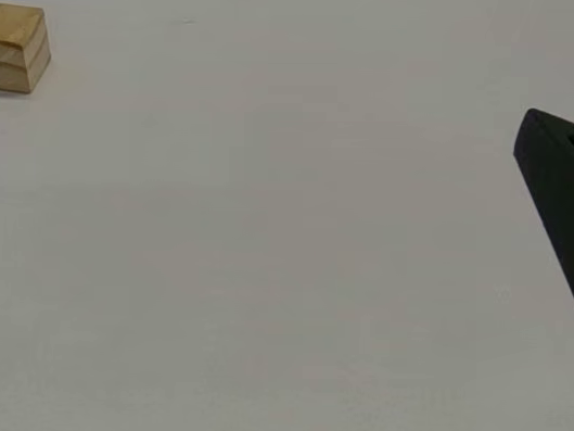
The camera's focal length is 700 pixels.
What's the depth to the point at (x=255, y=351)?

Maybe 20.0cm.

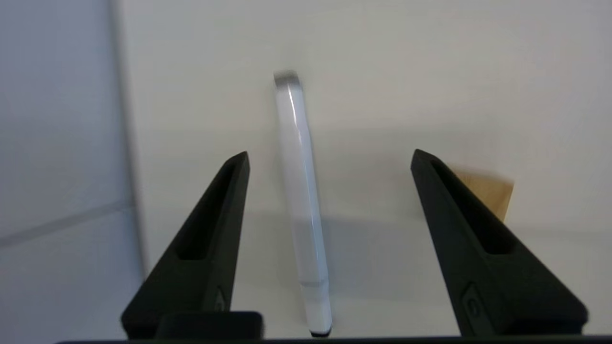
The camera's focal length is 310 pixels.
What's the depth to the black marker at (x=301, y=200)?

Maybe 18.1cm.

